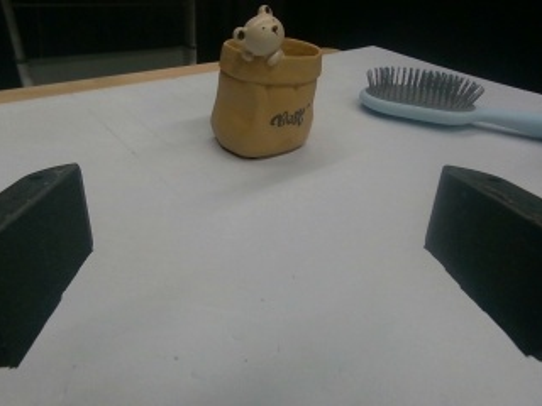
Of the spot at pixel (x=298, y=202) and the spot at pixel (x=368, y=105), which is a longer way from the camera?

spot at pixel (x=368, y=105)

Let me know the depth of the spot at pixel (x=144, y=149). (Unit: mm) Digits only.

286

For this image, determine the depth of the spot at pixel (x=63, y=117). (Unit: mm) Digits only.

320

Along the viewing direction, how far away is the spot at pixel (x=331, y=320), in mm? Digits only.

174

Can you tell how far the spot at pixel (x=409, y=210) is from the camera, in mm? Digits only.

258

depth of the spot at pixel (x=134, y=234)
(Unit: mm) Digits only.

205

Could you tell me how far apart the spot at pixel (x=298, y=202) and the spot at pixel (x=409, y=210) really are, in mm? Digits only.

75

